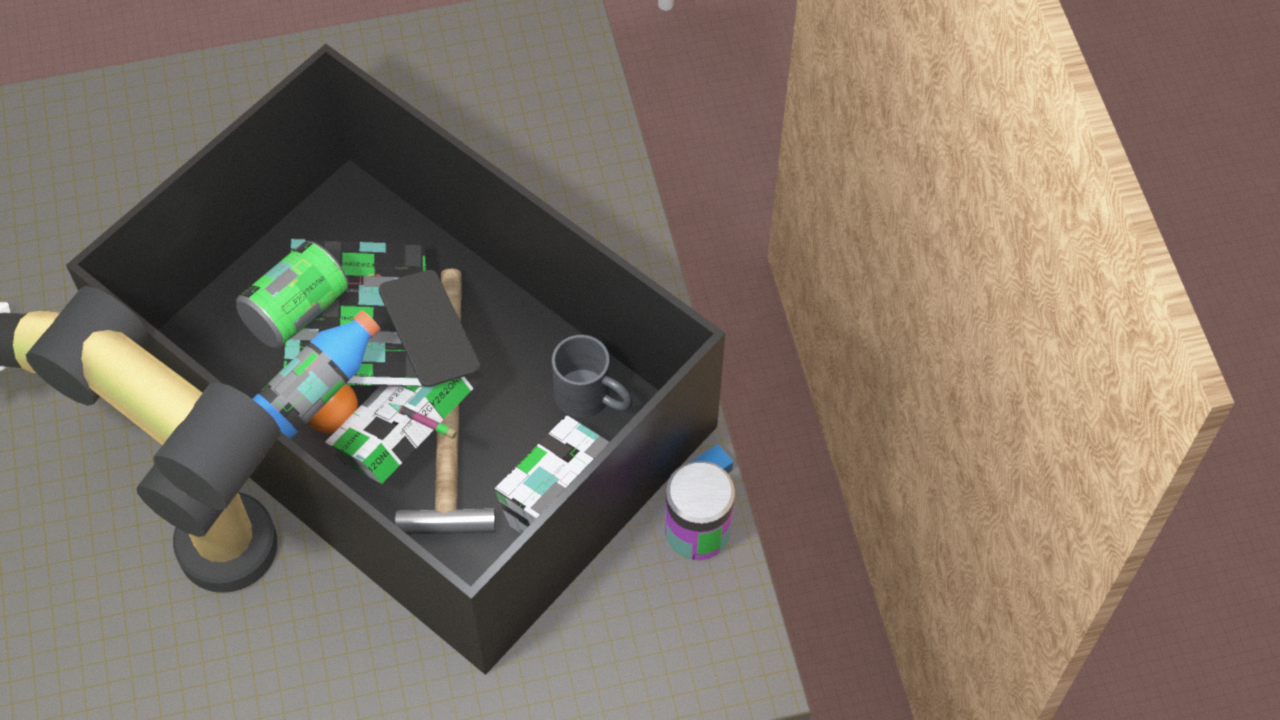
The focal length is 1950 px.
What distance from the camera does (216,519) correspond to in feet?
6.661

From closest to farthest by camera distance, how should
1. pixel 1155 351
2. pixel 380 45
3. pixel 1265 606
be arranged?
pixel 1155 351, pixel 380 45, pixel 1265 606

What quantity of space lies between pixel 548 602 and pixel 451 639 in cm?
11.5

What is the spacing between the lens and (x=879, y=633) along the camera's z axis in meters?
3.023

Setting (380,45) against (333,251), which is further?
(380,45)

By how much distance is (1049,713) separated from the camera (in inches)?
90.23

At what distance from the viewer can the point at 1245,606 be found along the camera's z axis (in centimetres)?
304.8

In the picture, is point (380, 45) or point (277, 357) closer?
point (277, 357)

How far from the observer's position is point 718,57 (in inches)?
140.51

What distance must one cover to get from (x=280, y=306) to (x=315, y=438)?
7.07 inches

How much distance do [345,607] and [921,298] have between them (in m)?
0.810

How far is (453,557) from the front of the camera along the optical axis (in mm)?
2188

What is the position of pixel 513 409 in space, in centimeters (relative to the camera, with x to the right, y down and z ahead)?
(-14.8, 5.8, 228.0)

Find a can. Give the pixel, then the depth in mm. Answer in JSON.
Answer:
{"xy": [292, 294], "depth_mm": 2173}

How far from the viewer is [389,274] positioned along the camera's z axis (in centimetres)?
229.4

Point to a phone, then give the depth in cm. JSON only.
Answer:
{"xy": [429, 328], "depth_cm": 219.6}

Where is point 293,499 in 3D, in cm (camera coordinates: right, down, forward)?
(-38.5, 15.5, 216.1)

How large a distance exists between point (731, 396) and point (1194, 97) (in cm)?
105.3

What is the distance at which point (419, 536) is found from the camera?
2.200 meters
